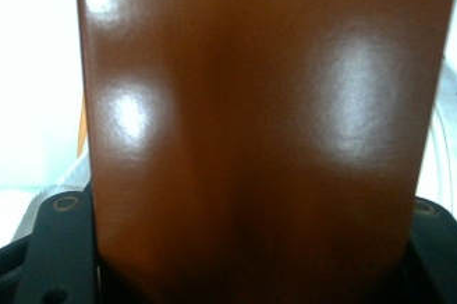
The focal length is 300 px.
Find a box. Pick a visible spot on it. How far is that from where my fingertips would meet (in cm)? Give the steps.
Where the fingertips would meet: pixel (215, 154), depth ≈ 11.2 cm
Box: pixel (259, 130), depth ≈ 5.6 cm
Ahead = object depth - fingertip depth = 5.6 - 11.2 = -5.6 cm
Right of the fingertips ≈ 0.4 cm
Down from the fingertips ≈ -0.8 cm
Distance = √(ahead² + right² + down²) = √((-5.6)² + 0.4² + (-0.8)²) = 5.7 cm
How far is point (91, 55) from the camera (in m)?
0.054
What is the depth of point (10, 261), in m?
0.066
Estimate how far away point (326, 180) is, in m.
0.058
